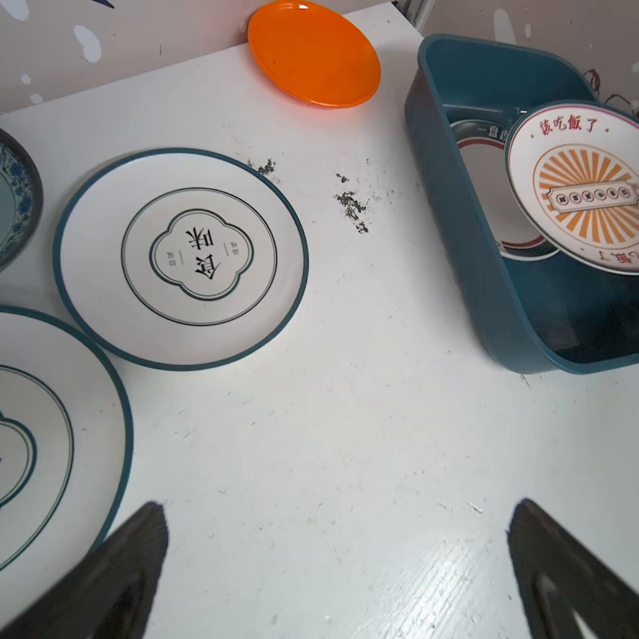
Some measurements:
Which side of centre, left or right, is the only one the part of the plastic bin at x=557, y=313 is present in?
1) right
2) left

1) right

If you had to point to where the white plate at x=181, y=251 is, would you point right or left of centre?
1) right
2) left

2) left

